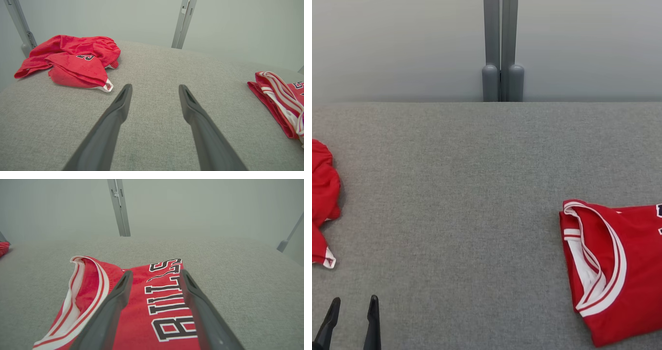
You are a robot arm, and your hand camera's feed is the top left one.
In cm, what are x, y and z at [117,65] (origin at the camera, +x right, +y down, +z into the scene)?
(-8.3, -4.0, 27.9)

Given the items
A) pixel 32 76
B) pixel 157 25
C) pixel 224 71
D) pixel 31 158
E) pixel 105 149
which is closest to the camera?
pixel 105 149

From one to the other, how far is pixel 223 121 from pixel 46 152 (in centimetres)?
28.0

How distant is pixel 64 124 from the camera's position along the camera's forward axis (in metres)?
0.172

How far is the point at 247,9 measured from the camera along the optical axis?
0.622m

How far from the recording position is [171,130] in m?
0.187

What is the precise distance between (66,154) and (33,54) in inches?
10.60

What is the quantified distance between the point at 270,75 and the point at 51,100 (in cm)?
46.0

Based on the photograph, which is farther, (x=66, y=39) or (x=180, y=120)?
(x=66, y=39)

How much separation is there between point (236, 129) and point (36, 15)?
3.697ft

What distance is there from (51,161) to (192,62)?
1.241 feet

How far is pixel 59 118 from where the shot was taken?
177mm

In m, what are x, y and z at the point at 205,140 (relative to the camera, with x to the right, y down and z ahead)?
(0.028, 0.031, 0.061)

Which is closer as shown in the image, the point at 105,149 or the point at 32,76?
the point at 105,149

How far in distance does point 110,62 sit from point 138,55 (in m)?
0.115

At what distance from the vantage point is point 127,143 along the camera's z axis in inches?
6.53

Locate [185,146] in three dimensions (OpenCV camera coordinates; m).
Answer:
(0.050, 0.097, 0.173)

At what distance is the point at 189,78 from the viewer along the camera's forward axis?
0.293m

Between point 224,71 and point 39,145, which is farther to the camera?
point 224,71

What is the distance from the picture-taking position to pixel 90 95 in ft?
0.703

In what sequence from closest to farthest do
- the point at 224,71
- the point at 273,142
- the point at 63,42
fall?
the point at 273,142, the point at 63,42, the point at 224,71

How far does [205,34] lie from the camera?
2.354 ft

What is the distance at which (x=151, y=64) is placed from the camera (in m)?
0.321
